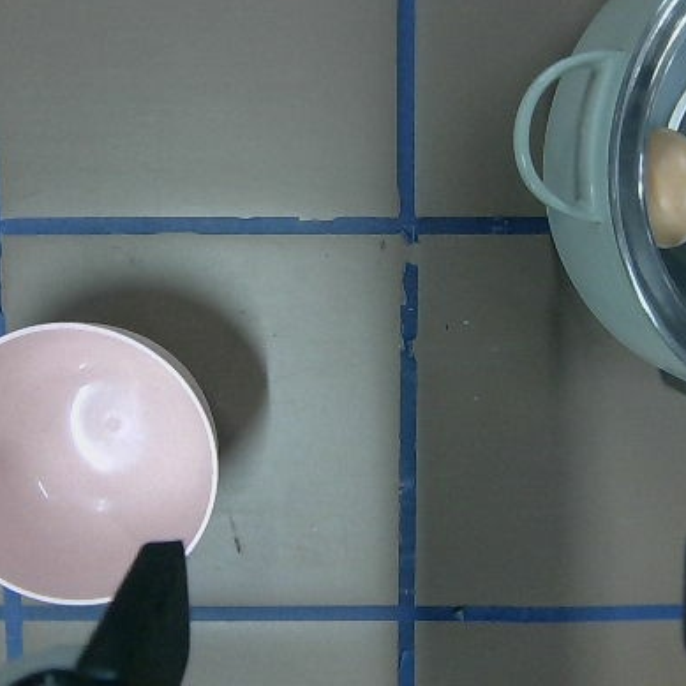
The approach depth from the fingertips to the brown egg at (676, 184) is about 23.7 centimetres.
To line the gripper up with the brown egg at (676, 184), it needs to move 13.2 centimetres right.
